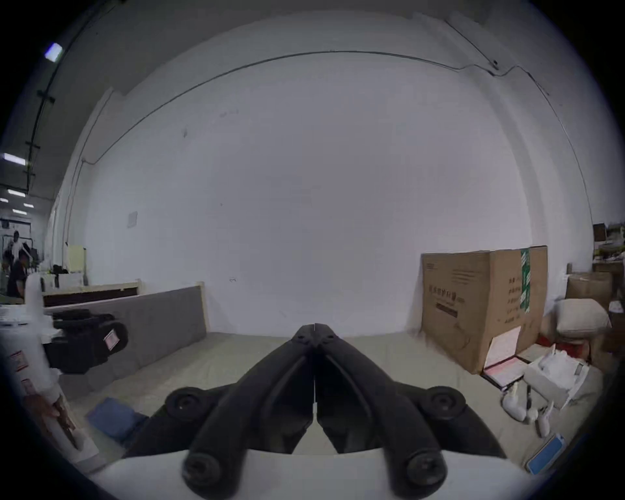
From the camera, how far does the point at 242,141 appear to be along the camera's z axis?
1230 millimetres

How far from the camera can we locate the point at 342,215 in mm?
1121

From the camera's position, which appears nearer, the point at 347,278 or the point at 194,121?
the point at 347,278

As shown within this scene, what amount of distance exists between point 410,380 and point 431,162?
4.393ft

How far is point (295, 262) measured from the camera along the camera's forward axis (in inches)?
45.05

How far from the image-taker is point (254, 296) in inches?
45.86

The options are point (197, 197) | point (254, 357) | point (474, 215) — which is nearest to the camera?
point (254, 357)

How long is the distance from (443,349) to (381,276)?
1.872 ft

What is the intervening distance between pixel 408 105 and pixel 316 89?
0.79m

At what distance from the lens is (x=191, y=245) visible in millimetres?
1238

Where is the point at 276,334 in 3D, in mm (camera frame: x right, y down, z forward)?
(-237, 557, 1134)

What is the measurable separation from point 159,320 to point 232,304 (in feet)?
1.72

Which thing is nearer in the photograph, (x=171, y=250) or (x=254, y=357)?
(x=254, y=357)

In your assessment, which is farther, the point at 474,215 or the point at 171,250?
the point at 171,250

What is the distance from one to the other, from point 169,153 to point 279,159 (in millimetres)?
1270

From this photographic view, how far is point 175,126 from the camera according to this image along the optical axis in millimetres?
1365

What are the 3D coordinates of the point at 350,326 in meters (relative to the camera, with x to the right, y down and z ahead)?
(0.241, 0.483, 1.086)

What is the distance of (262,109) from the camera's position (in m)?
1.23

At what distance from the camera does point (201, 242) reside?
4.029 feet

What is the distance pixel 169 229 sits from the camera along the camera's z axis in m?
1.27

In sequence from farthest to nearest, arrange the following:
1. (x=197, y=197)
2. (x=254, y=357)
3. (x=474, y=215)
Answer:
(x=197, y=197) → (x=474, y=215) → (x=254, y=357)

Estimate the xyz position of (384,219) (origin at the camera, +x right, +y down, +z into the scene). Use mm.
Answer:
(454, -195, 1091)

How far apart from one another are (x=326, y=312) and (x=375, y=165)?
1.01m
